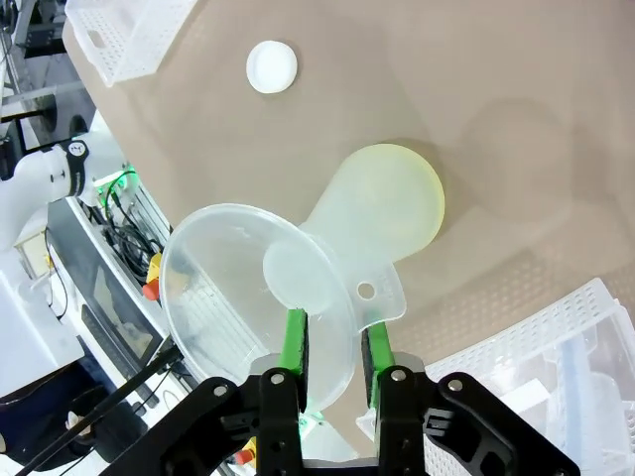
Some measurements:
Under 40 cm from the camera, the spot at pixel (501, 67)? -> Yes
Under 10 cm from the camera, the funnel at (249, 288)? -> No
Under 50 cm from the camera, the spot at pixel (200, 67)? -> Yes
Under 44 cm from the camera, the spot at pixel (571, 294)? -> Yes
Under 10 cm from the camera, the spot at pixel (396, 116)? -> No
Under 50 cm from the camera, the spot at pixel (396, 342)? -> Yes
